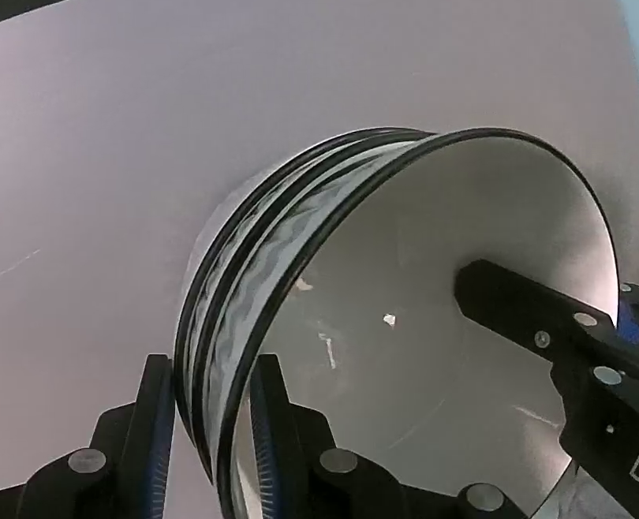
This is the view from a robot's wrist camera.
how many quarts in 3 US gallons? 12 quarts
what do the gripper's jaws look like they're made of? black plastic, maybe metal
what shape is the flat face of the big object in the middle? It's round, like a disc.
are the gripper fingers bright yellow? no, they're black
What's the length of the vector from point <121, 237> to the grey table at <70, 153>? 1.4 inches.
